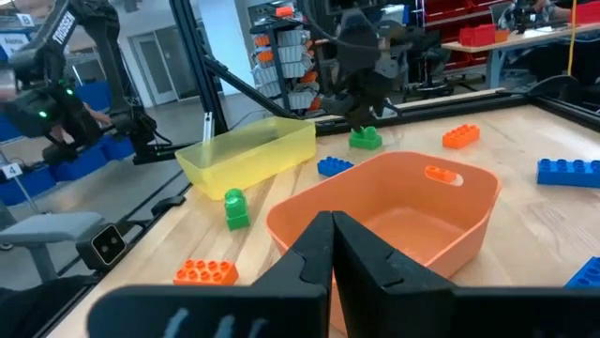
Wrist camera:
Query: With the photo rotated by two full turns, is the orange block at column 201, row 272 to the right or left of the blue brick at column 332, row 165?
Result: left
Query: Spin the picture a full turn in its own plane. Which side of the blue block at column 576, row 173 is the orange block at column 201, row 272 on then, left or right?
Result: left
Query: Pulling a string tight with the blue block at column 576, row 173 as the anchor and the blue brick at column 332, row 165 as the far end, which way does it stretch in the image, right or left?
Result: left
